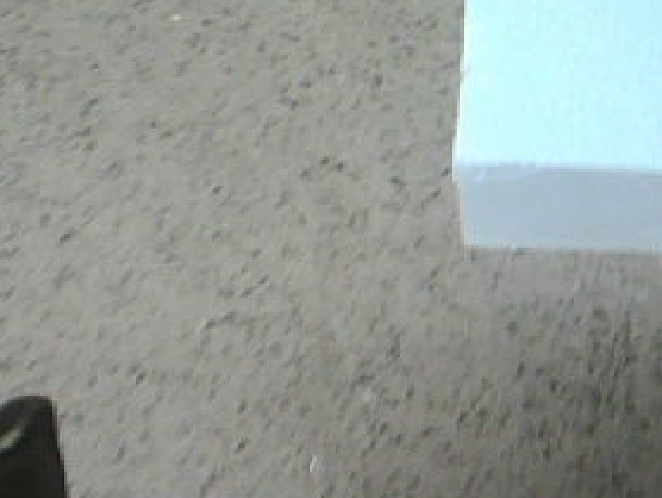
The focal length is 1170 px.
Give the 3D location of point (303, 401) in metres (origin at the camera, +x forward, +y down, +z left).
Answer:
(0.322, 0.041, 0.007)

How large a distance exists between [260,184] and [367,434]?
8.0 centimetres

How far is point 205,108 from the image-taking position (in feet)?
1.168

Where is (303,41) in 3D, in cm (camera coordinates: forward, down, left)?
(35.9, -6.4, 0.9)

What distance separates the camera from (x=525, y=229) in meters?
0.314

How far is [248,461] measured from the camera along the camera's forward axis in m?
0.319

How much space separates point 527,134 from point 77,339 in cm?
14.1

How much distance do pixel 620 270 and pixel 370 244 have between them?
7.1cm

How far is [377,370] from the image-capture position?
323mm

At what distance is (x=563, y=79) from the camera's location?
11.01 inches

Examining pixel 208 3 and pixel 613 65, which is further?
pixel 208 3

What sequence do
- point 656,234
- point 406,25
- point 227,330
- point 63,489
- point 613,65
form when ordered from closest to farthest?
point 63,489, point 613,65, point 656,234, point 227,330, point 406,25

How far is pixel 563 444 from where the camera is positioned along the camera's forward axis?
310mm

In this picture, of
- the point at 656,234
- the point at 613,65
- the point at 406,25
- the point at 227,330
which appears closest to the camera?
the point at 613,65

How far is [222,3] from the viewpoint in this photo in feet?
1.205

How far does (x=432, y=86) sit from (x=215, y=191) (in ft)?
0.234

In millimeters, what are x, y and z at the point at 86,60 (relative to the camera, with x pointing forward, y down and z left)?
(366, -58, 74)

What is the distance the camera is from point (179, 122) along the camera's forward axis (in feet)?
1.167

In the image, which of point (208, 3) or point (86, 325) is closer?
point (86, 325)

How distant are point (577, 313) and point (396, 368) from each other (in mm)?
52

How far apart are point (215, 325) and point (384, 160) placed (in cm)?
6.7

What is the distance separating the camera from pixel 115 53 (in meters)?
0.366

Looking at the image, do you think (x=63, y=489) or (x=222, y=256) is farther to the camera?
(x=222, y=256)
